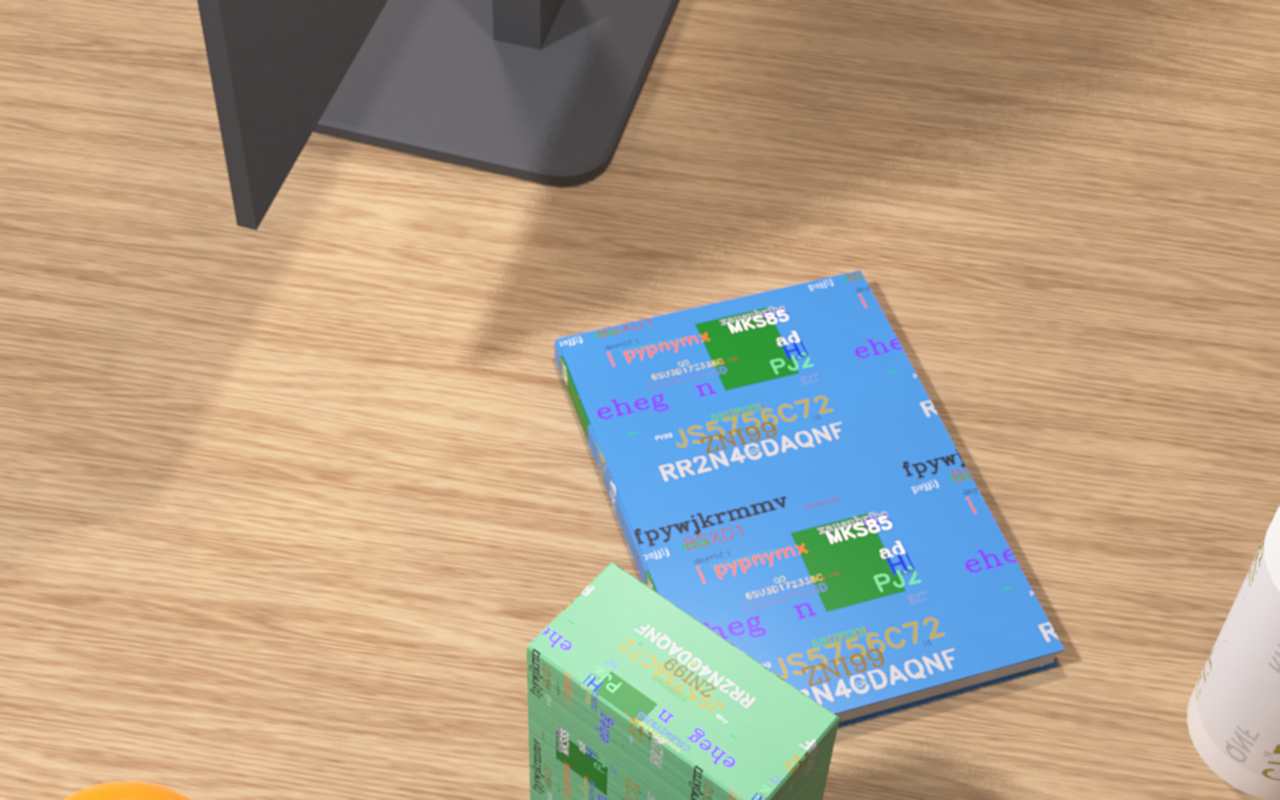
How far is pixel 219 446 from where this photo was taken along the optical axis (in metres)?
0.863

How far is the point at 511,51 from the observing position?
3.328 feet

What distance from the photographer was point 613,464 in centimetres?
84.7

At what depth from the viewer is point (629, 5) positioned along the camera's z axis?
104.0 centimetres

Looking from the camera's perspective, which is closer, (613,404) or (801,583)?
(801,583)

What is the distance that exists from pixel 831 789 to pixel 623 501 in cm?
14.9

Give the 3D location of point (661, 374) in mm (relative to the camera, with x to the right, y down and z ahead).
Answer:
(9, -11, 879)

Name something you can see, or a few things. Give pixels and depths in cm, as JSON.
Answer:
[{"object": "book", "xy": [806, 497], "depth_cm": 83.9}]

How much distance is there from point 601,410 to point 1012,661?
8.03 inches

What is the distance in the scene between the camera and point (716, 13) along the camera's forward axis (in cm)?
105.3

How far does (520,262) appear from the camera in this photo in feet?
3.072

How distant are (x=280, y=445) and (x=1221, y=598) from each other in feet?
1.312

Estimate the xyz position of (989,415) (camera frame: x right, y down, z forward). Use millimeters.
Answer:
(154, 7, 887)

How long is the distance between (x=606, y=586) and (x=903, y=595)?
23.0 centimetres

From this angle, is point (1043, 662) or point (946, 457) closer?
point (1043, 662)

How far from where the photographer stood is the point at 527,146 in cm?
97.1

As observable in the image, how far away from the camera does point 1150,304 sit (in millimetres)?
932

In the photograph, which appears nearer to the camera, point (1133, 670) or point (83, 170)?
point (1133, 670)
